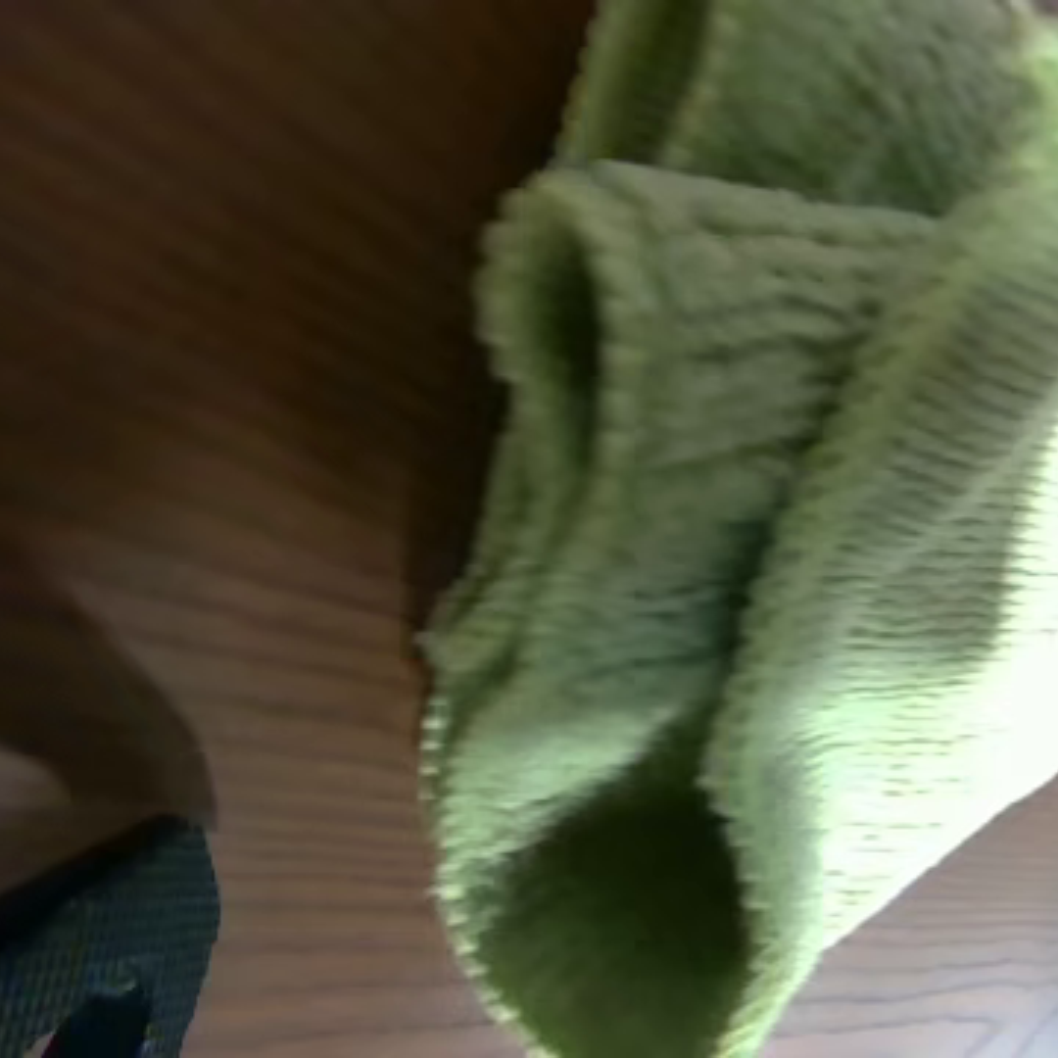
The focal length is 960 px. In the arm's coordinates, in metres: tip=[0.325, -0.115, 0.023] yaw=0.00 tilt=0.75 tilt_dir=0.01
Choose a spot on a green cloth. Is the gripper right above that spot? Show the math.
Green cloth: pixel (906, 362)
Going straight down, the gripper lands at: (631, 868)
Gap right in the picture ≈ 0.014 m
Gap up in the picture ≈ 0.052 m
Picture right, in the arm's axes = (cos(yaw), sin(yaw)) = (cos(0.00), sin(0.00)) = (1.000, 0.000)
Picture up, in the arm's axes = (-sin(yaw), cos(yaw)) = (0.000, 1.000)
Move = gap right · picture right + gap up · picture up = 0.014 · (1.000, 0.000) + 0.052 · (0.000, 1.000) = (0.014, 0.052) m
Target = tip + move = (0.325, -0.115) + (0.014, 0.052) = (0.339, -0.063) m
Distance to move = √(0.014² + 0.052²) = 0.054 m
Lined up (within 0.02 m)? 0.054 ≥ 0.02, so no
